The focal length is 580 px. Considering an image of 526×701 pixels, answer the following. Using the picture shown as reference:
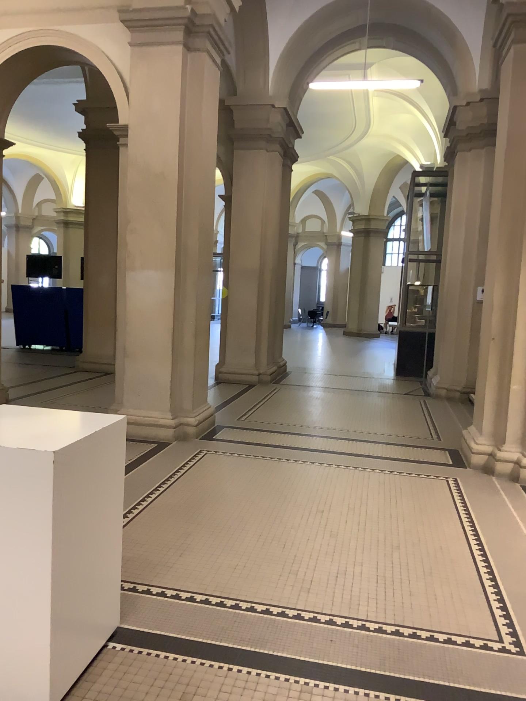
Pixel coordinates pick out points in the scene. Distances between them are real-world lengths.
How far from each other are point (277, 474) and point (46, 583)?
10.1 ft

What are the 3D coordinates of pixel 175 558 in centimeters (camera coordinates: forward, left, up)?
(335, 50, -124)

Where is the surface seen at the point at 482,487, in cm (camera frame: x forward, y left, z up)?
(483, -182, -120)

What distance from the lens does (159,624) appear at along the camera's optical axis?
2713mm

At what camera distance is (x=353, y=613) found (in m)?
2.88

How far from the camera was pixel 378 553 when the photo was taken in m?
3.56

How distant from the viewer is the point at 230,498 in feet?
14.3

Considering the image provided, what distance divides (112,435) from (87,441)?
23 cm

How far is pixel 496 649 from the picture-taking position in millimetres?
2650

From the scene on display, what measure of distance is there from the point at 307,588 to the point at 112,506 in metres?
1.22

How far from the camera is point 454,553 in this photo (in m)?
3.62

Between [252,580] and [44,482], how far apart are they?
5.13 feet

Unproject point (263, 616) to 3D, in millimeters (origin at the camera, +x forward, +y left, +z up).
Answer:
(2818, -5, -1319)

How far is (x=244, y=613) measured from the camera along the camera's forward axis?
2.83 meters

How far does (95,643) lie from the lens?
2.46 m

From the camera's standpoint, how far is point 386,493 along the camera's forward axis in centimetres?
462
